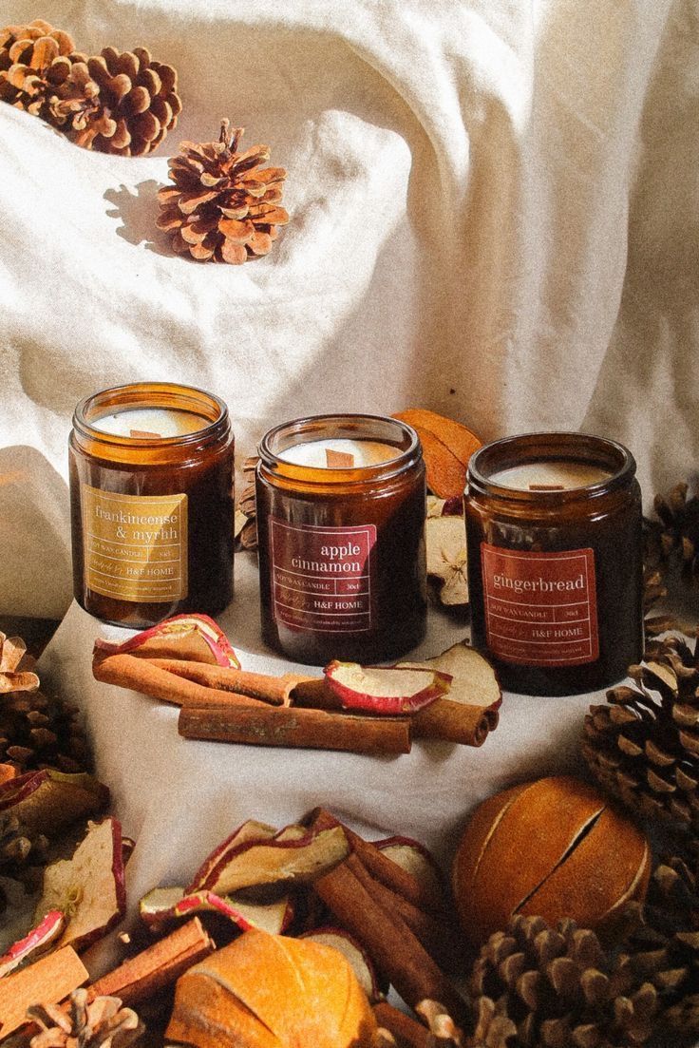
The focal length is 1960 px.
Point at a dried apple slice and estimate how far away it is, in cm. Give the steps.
Location: (213, 904)
Endpoints: (139, 904), (292, 916)
Size in the image = sqrt((292 - 139)^2 + (916 - 904)^2) = 153 px
True size ≈ 6.3 cm
Distance from the camera = focal length * true size / size in the image = 1960 * 6.3 / 153 = 80.7 cm
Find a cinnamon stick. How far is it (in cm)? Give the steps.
Location: (294, 729)
Endpoints: (179, 720), (407, 736)
Size in the image = sqrt((407 - 179)^2 + (736 - 720)^2) = 229 px
True size ≈ 9.7 cm
Distance from the camera = focal length * true size / size in the image = 1960 * 9.7 / 229 = 83.0 cm
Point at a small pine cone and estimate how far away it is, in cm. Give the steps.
Location: (222, 200)
Endpoints: (214, 260), (228, 121)
Size in the image = sqrt((228 - 214)^2 + (260 - 121)^2) = 140 px
True size ≈ 7.0 cm
Distance from the camera = focal length * true size / size in the image = 1960 * 7.0 / 140 = 98.0 cm
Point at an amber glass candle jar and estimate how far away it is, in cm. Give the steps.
Location: (555, 561)
Endpoints: (546, 433), (565, 693)
Size in the image = sqrt((565 - 546)^2 + (693 - 433)^2) = 261 px
True size ≈ 11.2 cm
Distance from the camera = focal length * true size / size in the image = 1960 * 11.2 / 261 = 84.1 cm
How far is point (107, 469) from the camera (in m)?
0.88
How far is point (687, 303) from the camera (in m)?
0.99
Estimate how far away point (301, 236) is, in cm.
100.5
